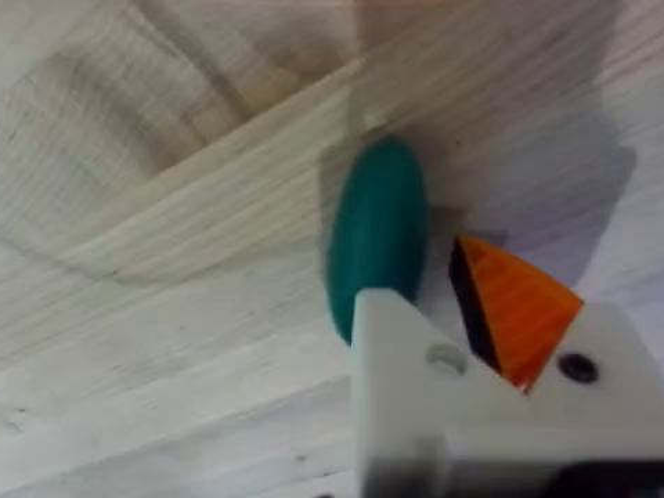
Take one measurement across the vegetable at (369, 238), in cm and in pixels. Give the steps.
Real size ≈ 3.6 cm
Edge pixels: (329, 232), (426, 248)
Apparent size = √((426 - 329)² + (248 - 232)²) = 98 px
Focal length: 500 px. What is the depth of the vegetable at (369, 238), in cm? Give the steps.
Distance = focal length × real size / apparent size = 500 × 3.6 / 98 = 18.4 cm
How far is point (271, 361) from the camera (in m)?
0.230
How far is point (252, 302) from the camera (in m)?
0.210
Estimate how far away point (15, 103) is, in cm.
16.4
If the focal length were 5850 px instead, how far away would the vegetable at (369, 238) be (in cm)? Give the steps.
Distance = focal length × real size / apparent size = 5850 × 3.6 / 98 = 214.9 cm
